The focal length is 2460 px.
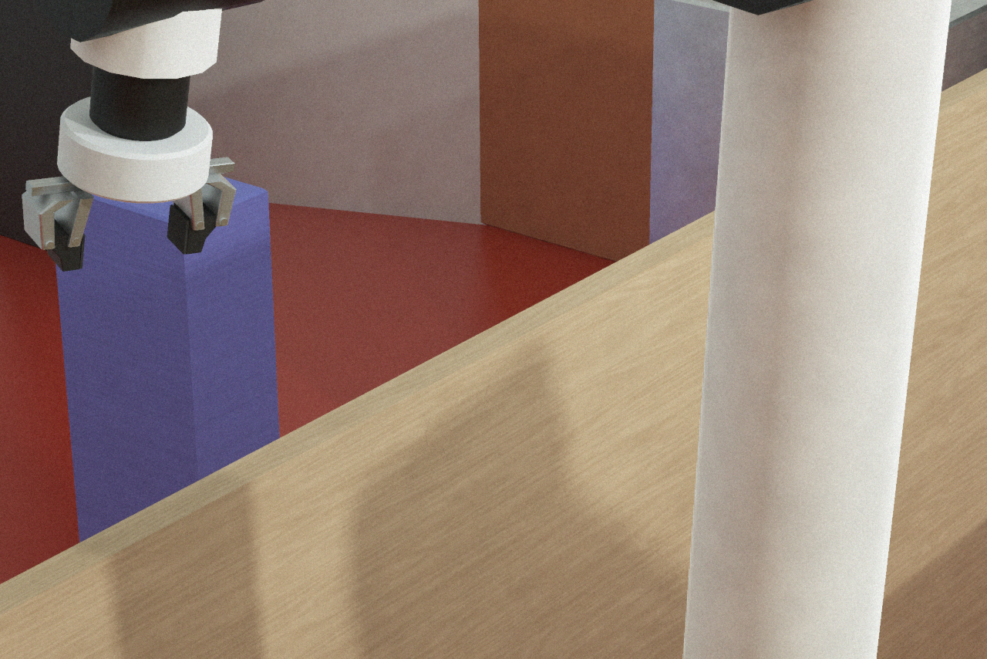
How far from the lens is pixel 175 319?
2585 millimetres

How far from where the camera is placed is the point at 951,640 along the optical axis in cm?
188.6

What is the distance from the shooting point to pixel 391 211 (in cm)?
416.9

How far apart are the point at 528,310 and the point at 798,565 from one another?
0.43m

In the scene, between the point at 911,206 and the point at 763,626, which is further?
the point at 763,626

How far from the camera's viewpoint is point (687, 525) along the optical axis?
1515mm

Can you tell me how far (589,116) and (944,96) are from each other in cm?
224.3

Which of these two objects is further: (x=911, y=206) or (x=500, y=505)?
(x=500, y=505)

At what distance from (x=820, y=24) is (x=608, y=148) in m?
3.06

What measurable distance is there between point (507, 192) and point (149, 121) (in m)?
2.77

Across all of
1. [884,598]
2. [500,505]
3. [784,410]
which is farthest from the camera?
[884,598]

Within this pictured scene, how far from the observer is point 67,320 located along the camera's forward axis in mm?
2701

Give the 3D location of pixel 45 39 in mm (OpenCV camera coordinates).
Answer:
(-701, -454, 3857)

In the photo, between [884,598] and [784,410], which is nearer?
[784,410]

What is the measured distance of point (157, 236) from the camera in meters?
2.56

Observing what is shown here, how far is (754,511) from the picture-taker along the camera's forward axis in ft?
3.09

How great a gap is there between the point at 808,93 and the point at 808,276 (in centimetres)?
7.0

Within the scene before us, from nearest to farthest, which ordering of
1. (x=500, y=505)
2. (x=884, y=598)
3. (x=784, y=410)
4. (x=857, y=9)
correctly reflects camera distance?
1. (x=857, y=9)
2. (x=784, y=410)
3. (x=500, y=505)
4. (x=884, y=598)

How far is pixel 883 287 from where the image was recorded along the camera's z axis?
35.41 inches

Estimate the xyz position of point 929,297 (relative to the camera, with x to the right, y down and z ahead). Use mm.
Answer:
(302, -22, 1705)

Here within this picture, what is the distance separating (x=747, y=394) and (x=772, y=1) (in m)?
0.16

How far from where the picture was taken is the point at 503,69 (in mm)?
3987

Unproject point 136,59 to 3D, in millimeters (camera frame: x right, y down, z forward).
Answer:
(-185, -139, 1272)
